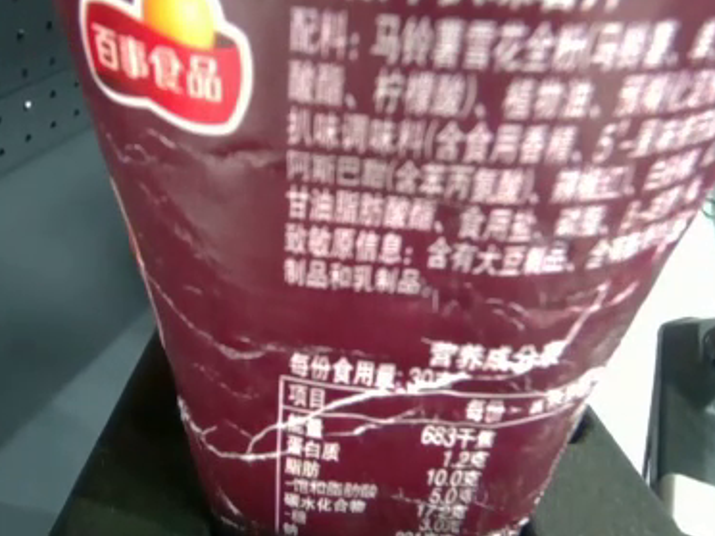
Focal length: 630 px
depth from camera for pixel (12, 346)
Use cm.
31.1 centimeters
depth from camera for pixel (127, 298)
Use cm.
36.5 centimeters
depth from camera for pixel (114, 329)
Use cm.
34.3 centimeters
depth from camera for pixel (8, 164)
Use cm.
40.6 centimeters
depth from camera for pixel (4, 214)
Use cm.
38.1 centimeters
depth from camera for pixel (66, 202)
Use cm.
41.0 centimeters
